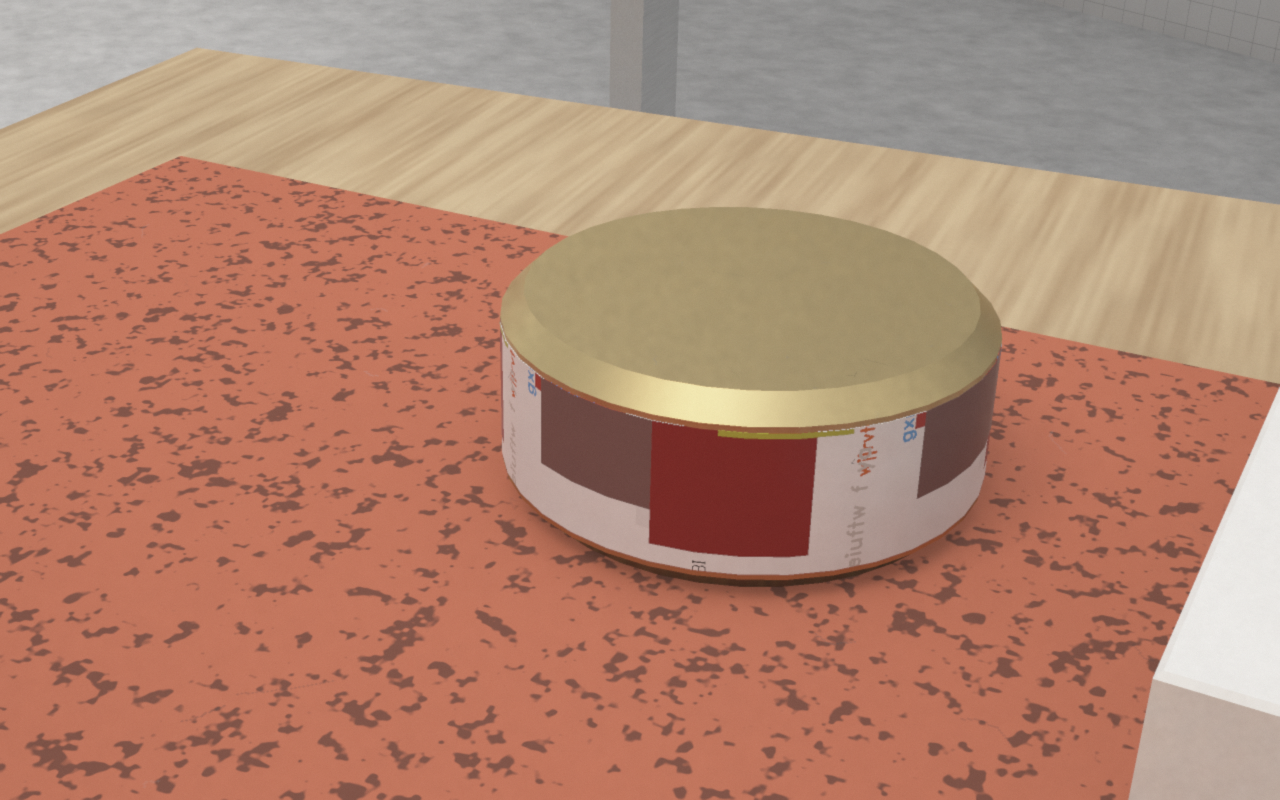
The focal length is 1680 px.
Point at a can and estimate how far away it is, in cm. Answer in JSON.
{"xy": [747, 394], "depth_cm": 25.1}
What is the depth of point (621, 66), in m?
2.186
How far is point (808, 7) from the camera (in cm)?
360.7
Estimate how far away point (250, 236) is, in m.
0.393
